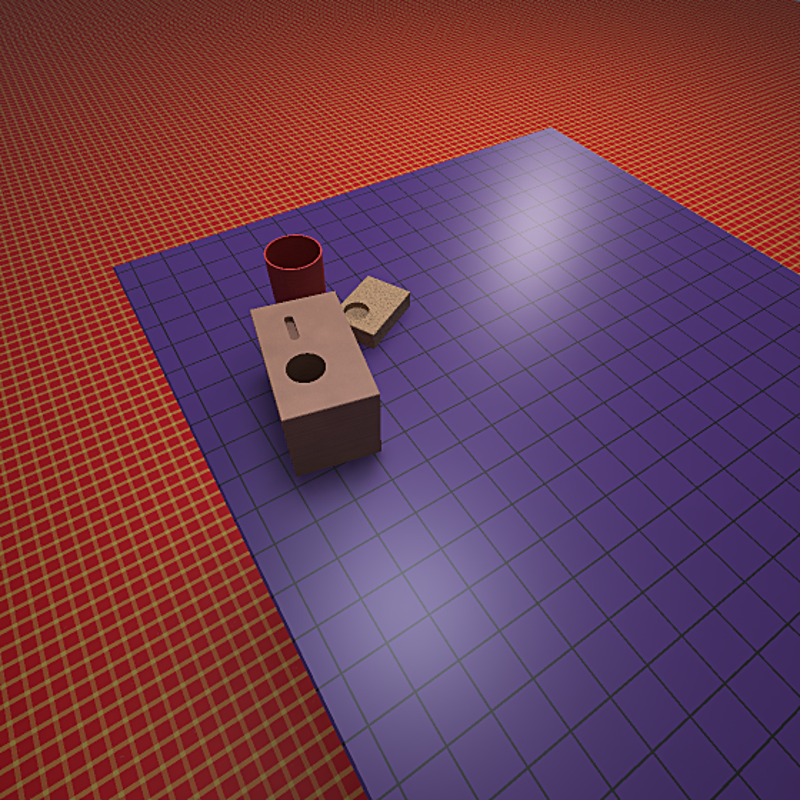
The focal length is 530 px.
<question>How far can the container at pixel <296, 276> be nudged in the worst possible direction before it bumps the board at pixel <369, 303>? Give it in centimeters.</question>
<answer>about 1.3 cm</answer>
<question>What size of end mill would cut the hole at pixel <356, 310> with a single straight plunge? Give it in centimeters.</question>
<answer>about 2.4 cm</answer>
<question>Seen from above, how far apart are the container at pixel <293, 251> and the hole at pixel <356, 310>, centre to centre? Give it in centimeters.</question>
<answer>about 5.6 cm</answer>
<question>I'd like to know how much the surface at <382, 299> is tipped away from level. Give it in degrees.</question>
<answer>about 0°</answer>
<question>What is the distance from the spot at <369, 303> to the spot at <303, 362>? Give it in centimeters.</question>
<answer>about 13.1 cm</answer>
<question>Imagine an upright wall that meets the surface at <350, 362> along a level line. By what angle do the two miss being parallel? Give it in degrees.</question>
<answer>about 90°</answer>
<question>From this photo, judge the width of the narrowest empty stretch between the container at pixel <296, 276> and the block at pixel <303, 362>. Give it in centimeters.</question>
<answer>about 3.8 cm</answer>
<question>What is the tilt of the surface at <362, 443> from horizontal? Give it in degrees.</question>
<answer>about 90°</answer>
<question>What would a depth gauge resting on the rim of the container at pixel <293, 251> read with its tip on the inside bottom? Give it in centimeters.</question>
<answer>about 6.6 cm</answer>
